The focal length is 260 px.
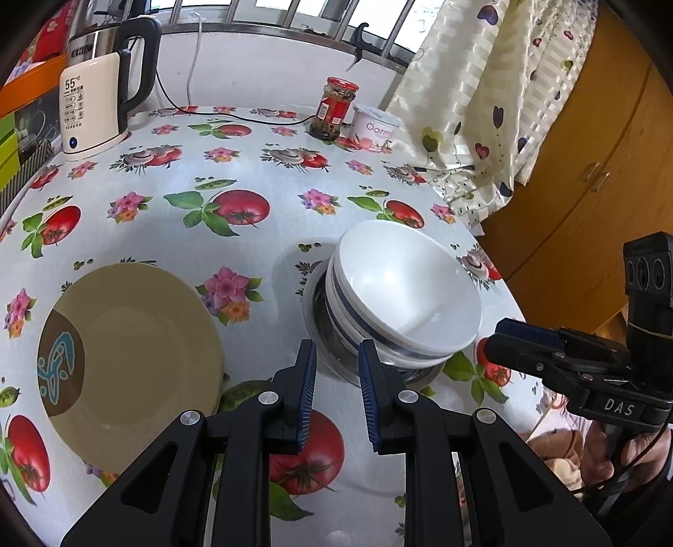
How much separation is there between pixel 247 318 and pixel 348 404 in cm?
10.5

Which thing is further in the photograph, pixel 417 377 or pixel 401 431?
pixel 417 377

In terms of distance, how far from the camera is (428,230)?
38.3cm

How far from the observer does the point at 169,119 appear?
0.380m

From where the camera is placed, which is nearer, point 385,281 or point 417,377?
point 417,377

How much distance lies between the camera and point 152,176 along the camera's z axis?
0.261 m

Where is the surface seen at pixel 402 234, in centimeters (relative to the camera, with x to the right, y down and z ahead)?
(5.5, -3.8, 20.0)

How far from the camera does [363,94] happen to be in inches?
23.14

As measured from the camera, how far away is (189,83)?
0.410m

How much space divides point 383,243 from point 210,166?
0.275m

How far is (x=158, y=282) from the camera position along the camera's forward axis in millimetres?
158

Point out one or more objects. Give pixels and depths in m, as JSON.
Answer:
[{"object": "tan plates", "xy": [126, 349], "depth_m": 0.130}]

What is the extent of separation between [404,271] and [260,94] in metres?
0.609

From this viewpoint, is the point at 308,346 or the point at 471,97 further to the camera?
the point at 471,97

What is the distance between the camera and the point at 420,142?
24.17 inches

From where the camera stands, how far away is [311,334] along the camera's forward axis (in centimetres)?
16.8

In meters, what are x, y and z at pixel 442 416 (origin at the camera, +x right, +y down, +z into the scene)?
(0.033, 0.041, 0.067)

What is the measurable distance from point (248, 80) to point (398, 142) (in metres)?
0.438
